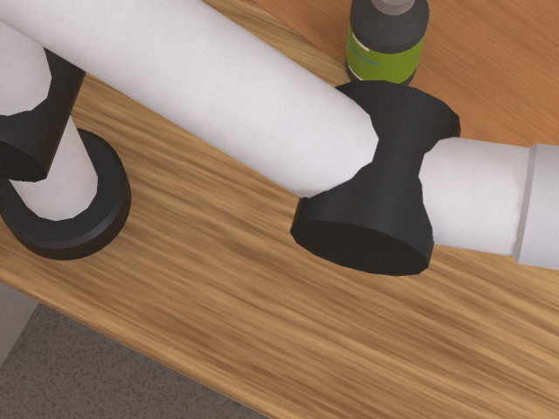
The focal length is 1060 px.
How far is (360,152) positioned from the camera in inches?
19.11

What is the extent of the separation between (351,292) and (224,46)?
1.036ft

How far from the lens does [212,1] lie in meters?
0.812

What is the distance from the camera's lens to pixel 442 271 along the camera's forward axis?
0.738 metres

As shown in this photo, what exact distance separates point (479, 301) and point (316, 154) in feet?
0.966

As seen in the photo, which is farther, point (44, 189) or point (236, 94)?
point (44, 189)

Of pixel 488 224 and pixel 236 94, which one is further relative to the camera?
pixel 488 224

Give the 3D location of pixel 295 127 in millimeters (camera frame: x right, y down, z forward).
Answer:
(7, -37, 471)

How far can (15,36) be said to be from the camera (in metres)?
0.501

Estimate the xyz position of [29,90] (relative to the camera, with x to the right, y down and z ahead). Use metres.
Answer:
(-0.130, -0.062, 0.549)

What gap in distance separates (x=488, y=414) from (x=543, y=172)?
27.2cm

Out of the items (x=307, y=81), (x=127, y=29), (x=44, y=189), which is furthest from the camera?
(x=44, y=189)

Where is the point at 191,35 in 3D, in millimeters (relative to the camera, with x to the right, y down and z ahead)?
(-37, -74, 446)

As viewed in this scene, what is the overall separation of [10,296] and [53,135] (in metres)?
1.027

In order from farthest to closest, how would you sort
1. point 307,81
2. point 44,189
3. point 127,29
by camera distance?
1. point 44,189
2. point 307,81
3. point 127,29

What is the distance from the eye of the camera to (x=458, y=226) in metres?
0.493

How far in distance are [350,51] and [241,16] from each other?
103 mm

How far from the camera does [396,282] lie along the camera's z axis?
73.6 cm

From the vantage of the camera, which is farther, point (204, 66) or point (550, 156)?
point (550, 156)

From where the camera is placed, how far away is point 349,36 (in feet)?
2.428

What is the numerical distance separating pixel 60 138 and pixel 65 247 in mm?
134

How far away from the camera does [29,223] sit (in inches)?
28.13

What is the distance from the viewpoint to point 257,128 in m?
0.467
